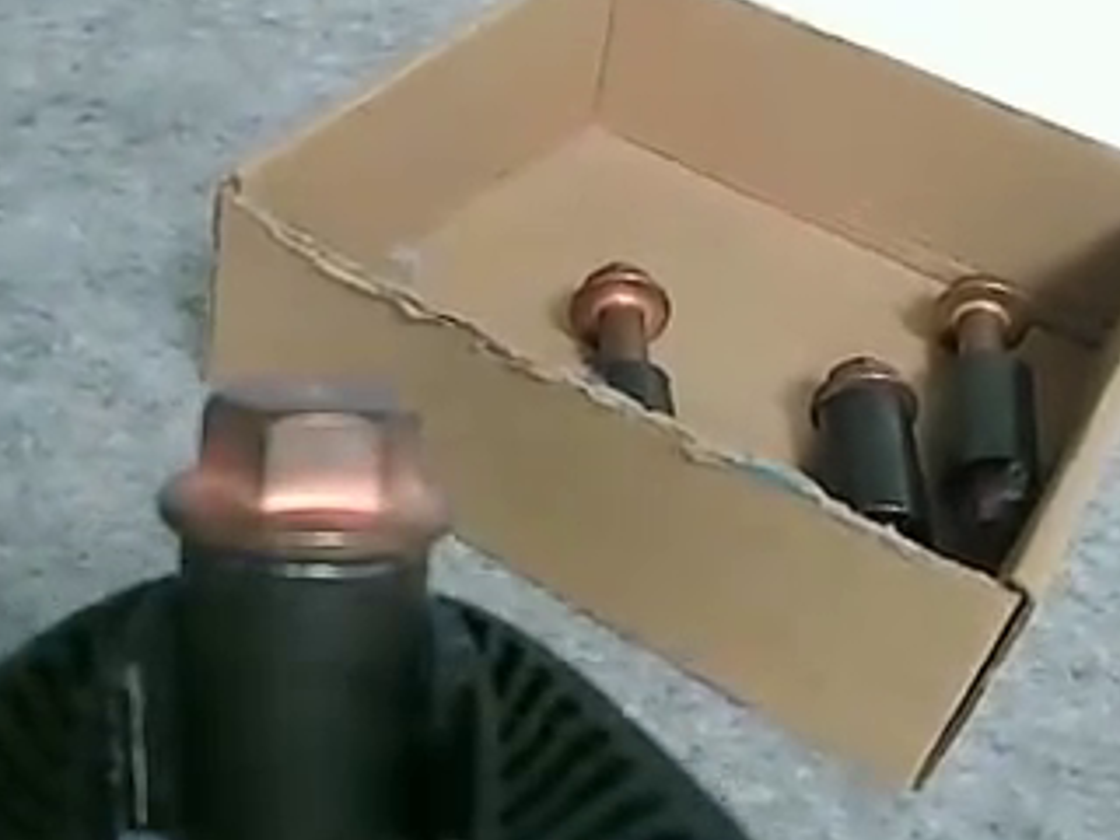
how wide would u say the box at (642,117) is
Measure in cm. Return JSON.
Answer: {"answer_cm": 15}
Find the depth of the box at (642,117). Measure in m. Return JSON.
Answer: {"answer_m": 0.40}
